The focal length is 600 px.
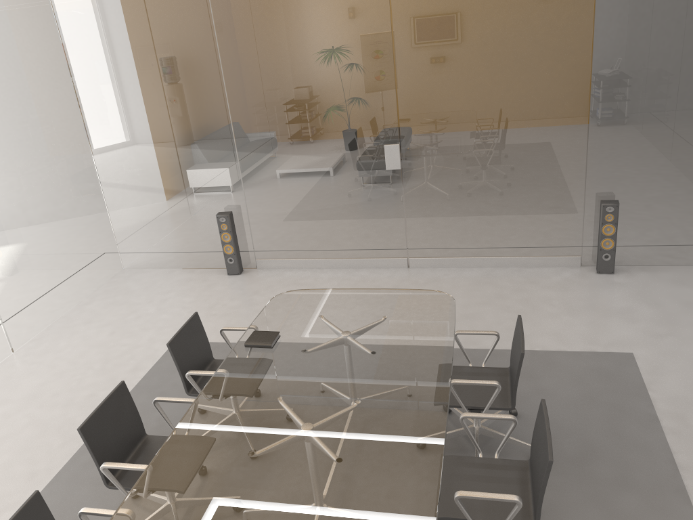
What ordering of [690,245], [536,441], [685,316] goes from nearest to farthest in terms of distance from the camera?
1. [536,441]
2. [685,316]
3. [690,245]

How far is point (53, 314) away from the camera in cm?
603

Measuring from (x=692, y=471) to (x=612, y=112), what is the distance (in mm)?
3190

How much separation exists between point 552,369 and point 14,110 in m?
5.22

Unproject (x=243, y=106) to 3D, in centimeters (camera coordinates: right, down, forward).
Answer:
(-104, -154, 602)

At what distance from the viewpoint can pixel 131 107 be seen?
630 cm

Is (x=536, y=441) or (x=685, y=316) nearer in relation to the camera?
(x=536, y=441)

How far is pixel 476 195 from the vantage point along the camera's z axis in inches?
232

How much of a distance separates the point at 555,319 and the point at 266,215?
10.3ft

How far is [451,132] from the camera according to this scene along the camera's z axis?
224 inches

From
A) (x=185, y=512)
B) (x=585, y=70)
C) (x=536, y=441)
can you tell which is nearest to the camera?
(x=185, y=512)

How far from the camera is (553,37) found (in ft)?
17.0

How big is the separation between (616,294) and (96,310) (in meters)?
5.07

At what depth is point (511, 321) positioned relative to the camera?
5.12m

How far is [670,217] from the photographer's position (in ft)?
18.3

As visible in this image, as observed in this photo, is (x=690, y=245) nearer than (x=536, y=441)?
No

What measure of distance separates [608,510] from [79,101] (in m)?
6.12

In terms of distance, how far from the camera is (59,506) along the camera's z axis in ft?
12.0

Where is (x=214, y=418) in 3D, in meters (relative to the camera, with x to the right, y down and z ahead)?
(-0.68, 0.82, 3.12)

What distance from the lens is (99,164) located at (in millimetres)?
6659

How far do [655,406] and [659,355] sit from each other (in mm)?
643

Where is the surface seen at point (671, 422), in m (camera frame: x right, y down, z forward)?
(2.04, 1.02, 3.77)

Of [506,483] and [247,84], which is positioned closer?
[506,483]
